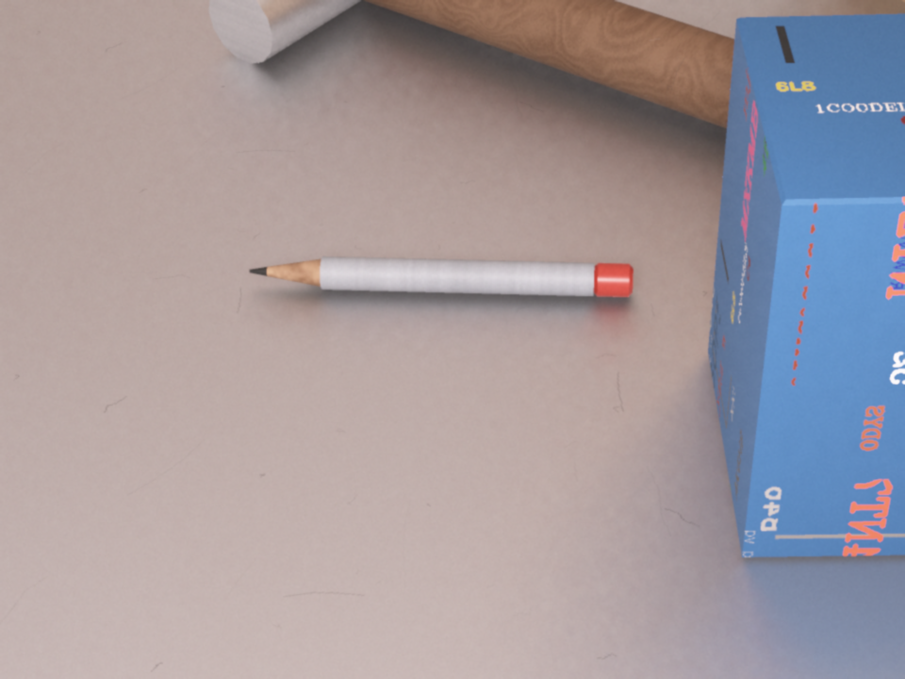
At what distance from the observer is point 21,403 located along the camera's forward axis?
16.41 inches

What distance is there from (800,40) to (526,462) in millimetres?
114

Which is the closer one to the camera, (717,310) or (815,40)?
(815,40)

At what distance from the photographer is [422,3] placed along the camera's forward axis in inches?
21.23

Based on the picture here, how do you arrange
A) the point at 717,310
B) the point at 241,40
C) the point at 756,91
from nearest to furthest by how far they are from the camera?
the point at 756,91, the point at 717,310, the point at 241,40

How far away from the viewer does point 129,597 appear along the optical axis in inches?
14.44

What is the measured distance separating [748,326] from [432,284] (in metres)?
0.110

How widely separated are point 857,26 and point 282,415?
0.524 feet

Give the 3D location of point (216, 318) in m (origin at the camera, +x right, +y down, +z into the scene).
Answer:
(-0.061, -0.005, 0.440)

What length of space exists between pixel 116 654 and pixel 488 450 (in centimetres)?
9.8

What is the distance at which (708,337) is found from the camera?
42.9 cm

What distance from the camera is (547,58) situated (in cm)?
52.0

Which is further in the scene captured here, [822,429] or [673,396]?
[673,396]

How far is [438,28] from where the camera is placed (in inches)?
21.79

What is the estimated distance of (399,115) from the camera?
51.3 centimetres

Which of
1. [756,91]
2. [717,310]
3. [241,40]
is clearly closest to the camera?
[756,91]

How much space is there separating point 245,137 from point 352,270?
0.085 meters

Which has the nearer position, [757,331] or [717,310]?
[757,331]

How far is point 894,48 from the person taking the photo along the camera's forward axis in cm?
35.1

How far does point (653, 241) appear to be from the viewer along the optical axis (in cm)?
46.0

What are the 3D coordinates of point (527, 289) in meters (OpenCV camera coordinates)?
(0.019, -0.013, 0.440)

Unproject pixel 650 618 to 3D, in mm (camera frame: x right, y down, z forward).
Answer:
(42, 58, 358)

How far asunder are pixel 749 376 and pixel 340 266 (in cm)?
12.9
